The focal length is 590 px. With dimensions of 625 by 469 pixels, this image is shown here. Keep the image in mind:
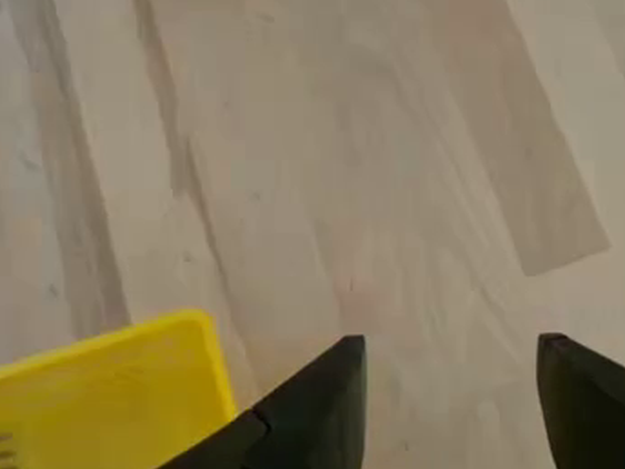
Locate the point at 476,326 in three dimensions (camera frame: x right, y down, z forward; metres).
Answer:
(0.079, 0.044, 0.275)

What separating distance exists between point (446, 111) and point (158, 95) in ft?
0.484

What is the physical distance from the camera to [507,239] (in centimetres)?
28.6

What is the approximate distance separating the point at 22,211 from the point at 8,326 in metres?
0.055

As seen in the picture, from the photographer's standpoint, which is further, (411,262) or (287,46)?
(287,46)

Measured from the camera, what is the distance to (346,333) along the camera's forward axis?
0.278 meters

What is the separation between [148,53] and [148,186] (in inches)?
2.88

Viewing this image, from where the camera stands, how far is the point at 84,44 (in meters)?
0.328

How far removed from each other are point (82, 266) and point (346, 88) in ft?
0.513

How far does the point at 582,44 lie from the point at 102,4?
0.850 ft

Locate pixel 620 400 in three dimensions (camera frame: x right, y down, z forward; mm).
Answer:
(40, 21, 70)

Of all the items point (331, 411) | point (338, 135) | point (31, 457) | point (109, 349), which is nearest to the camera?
point (331, 411)

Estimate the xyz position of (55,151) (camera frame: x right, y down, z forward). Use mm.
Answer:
(-124, -40, 312)

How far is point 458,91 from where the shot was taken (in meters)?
0.309

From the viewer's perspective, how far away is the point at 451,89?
31.0 centimetres

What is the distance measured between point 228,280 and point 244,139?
0.240 feet

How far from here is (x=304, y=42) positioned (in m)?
0.322

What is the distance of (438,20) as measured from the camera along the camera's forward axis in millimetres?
321

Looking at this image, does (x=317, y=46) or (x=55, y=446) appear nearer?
(x=55, y=446)

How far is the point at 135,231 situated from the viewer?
0.298 meters

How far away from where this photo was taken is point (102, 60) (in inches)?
12.78

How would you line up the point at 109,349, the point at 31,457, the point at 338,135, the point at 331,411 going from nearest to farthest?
the point at 331,411 < the point at 109,349 < the point at 31,457 < the point at 338,135

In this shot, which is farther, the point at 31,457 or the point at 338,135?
the point at 338,135
